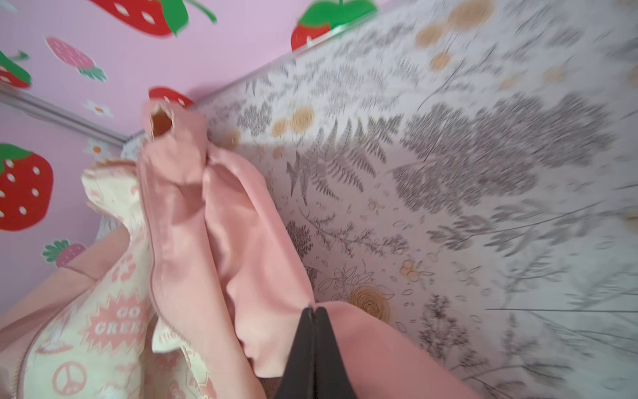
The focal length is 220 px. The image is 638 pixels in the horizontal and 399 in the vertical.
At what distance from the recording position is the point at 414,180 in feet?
0.720

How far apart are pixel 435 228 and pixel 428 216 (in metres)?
0.012

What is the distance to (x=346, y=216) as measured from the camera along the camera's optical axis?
24.6cm

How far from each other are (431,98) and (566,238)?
154 millimetres

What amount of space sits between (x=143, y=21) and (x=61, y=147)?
479 millimetres

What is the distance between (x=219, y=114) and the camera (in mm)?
433

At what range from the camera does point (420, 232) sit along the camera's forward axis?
0.672 feet

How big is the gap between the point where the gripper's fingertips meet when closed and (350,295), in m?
0.139

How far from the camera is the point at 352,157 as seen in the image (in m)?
0.261

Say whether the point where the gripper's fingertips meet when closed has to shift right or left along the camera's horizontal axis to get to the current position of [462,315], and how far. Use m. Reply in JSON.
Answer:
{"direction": "right", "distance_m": 0.116}

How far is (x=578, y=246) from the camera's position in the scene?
0.154m

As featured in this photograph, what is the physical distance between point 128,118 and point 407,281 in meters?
0.766

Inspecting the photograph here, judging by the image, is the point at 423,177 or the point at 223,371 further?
the point at 423,177

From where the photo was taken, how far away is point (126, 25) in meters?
0.373

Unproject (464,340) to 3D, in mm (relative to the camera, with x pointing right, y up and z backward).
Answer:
(114, -104, -171)

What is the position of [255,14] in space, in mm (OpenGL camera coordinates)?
(-92, 259, -342)

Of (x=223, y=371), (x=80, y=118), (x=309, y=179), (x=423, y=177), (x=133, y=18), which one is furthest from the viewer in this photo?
(x=80, y=118)

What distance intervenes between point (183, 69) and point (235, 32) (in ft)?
0.506

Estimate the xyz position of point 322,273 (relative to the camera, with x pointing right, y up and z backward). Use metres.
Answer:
(0.007, -0.080, -0.242)

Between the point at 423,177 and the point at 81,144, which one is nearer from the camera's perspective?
the point at 423,177

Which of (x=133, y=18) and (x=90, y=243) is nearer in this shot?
(x=133, y=18)

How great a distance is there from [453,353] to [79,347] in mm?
323

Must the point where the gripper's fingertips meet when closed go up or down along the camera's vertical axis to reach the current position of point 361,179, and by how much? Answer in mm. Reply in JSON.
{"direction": "up", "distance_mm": 67}

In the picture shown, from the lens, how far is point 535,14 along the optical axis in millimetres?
204

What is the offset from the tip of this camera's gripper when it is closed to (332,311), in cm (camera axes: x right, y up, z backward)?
(1.1, -0.9, -2.9)

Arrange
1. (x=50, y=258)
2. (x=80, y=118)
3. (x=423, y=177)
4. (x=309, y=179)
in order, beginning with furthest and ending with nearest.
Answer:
(x=80, y=118), (x=50, y=258), (x=309, y=179), (x=423, y=177)

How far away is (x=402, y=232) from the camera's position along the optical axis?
21.2 centimetres
